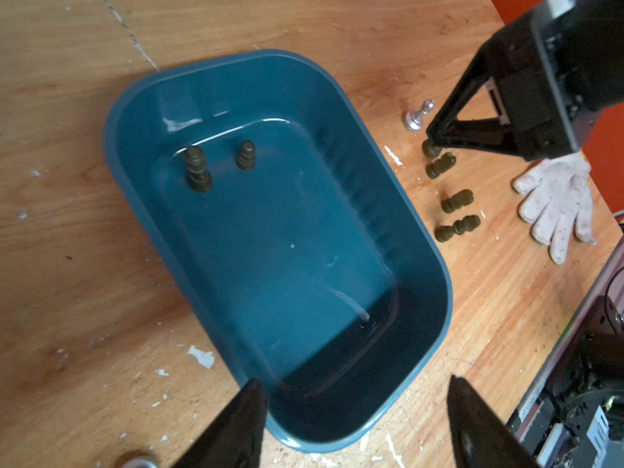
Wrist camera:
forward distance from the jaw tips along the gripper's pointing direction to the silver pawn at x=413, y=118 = 292 mm
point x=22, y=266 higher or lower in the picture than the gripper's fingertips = higher
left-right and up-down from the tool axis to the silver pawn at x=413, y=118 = right 72 mm and up 51 mm
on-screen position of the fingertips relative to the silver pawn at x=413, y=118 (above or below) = below
